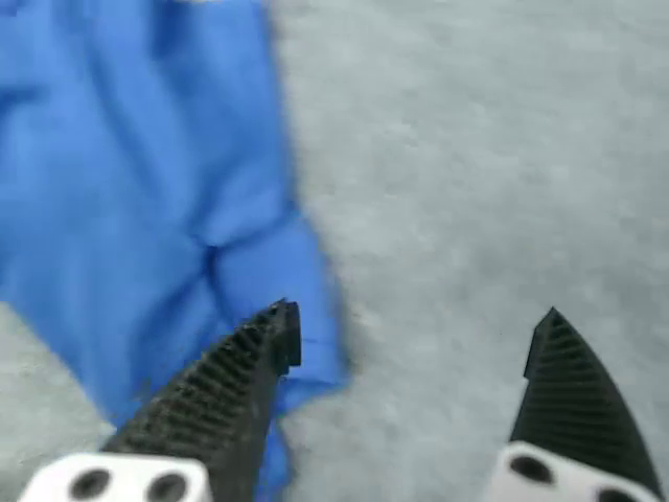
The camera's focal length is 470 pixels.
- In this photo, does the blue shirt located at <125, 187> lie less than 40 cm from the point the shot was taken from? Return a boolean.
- True
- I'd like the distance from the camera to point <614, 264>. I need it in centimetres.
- 21.9 cm
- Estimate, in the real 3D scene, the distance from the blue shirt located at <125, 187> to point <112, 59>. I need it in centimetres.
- 6.2 cm
